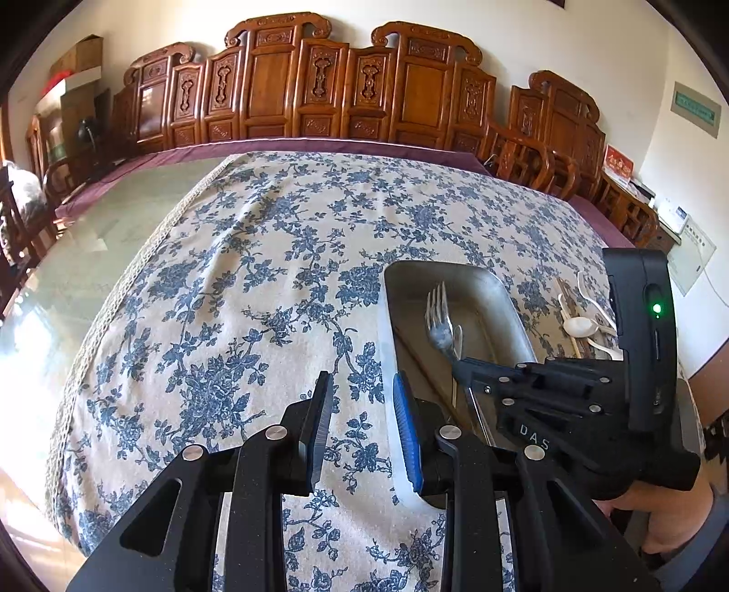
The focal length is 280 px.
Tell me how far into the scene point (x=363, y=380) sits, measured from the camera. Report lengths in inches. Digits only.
9.1
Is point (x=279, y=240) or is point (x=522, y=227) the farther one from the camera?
point (x=522, y=227)
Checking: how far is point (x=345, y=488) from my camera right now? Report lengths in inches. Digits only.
6.7
